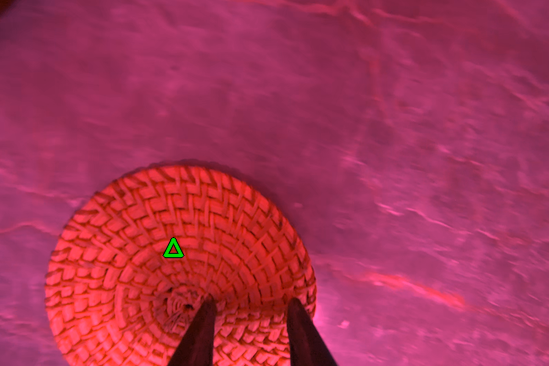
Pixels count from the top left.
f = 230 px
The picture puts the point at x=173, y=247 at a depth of 9 cm.
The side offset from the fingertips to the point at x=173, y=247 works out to 3 cm to the left.
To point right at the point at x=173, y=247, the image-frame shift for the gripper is up.
